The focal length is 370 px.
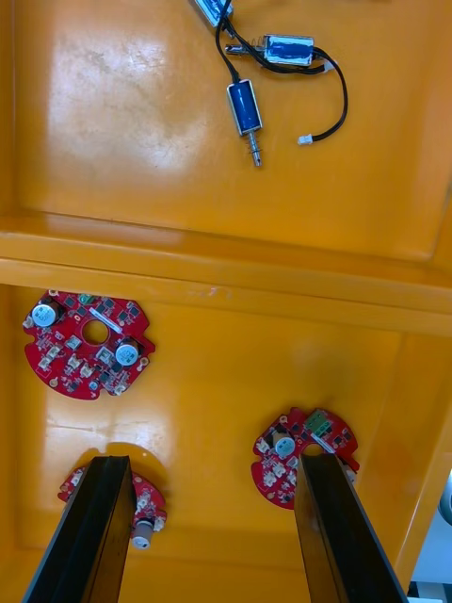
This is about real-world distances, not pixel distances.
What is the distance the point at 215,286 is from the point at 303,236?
0.304ft

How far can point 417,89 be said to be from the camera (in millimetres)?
241

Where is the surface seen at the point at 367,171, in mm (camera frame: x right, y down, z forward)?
(104, -84, 254)

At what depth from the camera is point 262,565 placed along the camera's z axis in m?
0.346

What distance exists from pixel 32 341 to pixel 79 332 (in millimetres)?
41

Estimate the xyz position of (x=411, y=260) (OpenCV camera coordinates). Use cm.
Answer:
(14.3, -2.3, 27.0)

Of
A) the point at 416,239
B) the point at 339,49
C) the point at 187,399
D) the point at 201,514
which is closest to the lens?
the point at 339,49

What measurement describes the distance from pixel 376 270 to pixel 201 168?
0.133 m

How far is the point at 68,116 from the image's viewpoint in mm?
243

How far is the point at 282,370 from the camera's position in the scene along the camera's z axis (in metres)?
0.293

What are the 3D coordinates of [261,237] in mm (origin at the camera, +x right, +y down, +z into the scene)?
(32, -39, 265)

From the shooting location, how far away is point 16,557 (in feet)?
1.091

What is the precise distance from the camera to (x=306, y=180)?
10.06 inches

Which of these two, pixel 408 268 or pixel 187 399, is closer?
pixel 408 268

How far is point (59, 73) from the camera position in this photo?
0.773 feet

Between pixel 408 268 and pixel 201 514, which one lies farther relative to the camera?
pixel 201 514

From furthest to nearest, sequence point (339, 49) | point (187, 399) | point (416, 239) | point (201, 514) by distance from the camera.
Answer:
point (201, 514), point (187, 399), point (416, 239), point (339, 49)

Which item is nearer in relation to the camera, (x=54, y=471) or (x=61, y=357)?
(x=61, y=357)

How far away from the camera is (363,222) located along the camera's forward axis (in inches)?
10.38

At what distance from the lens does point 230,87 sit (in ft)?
0.751

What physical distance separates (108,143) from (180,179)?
0.053 metres

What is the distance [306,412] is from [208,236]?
0.542ft

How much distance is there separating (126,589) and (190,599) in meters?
0.056
